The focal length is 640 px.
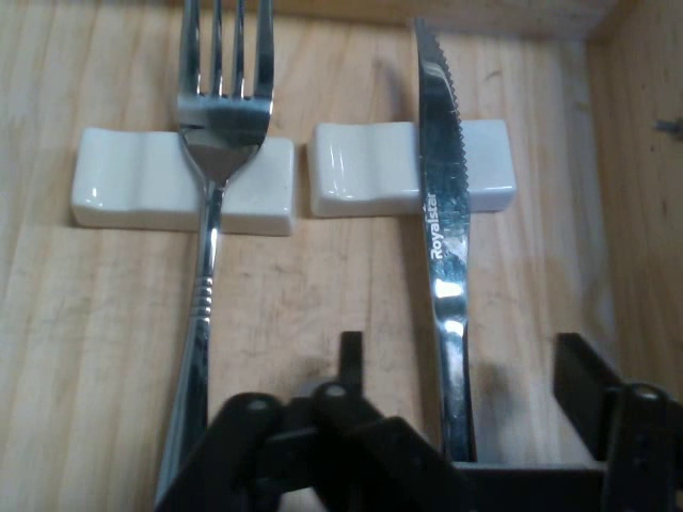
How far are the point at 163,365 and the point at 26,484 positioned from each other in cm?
5.4

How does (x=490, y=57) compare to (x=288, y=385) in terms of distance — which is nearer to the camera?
(x=288, y=385)

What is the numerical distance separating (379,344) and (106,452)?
0.10 metres

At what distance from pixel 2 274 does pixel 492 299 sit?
17.3cm

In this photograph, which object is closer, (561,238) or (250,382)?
(250,382)

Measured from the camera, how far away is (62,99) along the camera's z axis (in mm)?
249

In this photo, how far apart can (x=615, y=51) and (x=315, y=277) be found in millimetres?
156

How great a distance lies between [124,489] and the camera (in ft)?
0.67

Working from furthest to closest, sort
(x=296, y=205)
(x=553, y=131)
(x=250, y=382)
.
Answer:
(x=553, y=131), (x=296, y=205), (x=250, y=382)

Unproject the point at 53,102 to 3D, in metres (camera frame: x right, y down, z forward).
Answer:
(-0.110, -0.058, 0.248)

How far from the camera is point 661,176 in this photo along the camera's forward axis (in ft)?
0.75

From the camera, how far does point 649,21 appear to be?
0.801 feet

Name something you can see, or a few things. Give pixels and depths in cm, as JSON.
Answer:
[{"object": "fork", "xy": [219, 129], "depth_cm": 21.9}, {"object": "steel knife", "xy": [439, 191], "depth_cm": 23.4}]

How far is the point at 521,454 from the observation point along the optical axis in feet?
0.72

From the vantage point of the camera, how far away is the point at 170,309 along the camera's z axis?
226 mm

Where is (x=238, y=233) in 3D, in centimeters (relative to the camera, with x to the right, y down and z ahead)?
(-3.8, -0.8, 23.5)

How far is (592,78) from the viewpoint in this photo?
0.27m

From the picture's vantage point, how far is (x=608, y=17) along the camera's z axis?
0.26 m
